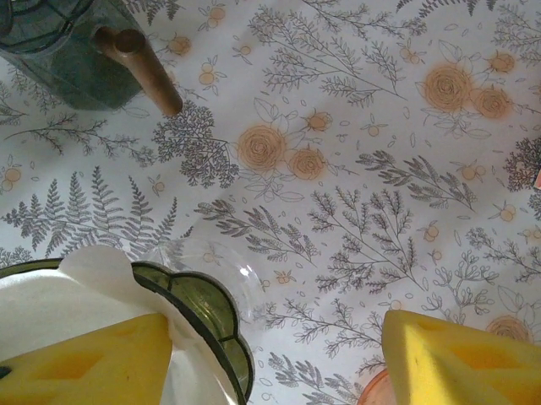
the white coffee filter near (51, 305) depth (from camera) = 92 millimetres.
depth at the spot at (169, 83) = 235 millimetres.
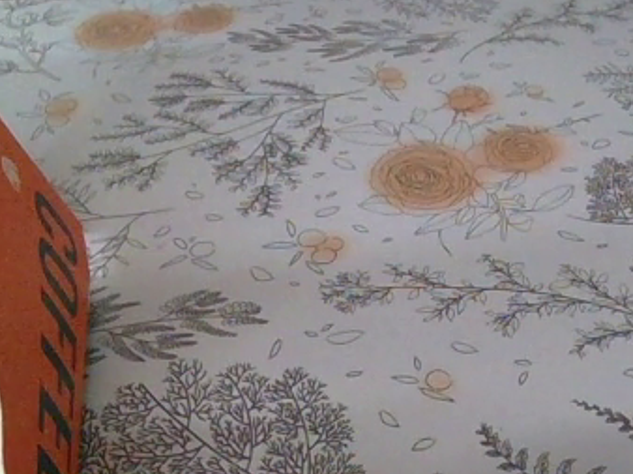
the spot at (328, 338) depth (from camera) = 223 millimetres.
depth at the spot at (502, 173) = 274 millimetres.
